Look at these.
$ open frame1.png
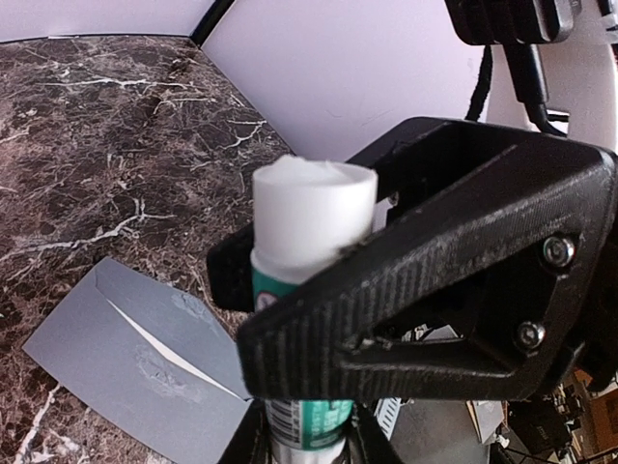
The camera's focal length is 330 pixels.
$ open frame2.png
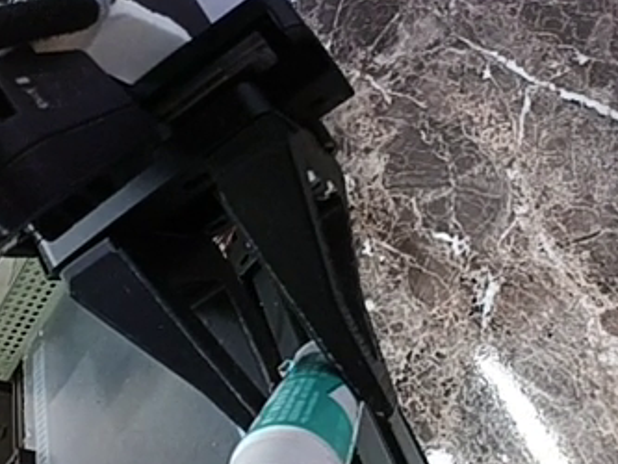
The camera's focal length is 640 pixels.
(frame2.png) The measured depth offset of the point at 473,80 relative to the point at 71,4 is 313mm.
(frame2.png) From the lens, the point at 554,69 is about 360mm away.
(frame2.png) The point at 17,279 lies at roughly 774mm from the camera.
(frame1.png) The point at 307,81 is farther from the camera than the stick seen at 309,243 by 624mm.
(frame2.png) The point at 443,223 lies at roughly 389mm from the camera.
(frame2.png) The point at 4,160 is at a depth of 70mm.
